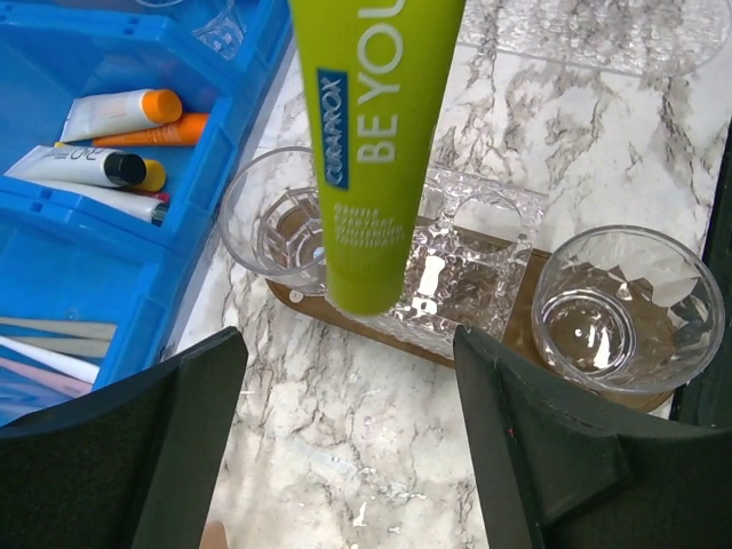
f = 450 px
[request] does the blue bin at [80, 260] fall within 32 in of gripper tips
[reply] Yes
[request] I need to line up with the tube at [128, 111]. How far sideways?
[reply] Left by 8.1 in
[request] What is the forward (approach-axis) distance from the jaw tips to the tube at [128, 111]?
[reply] 11.4 in
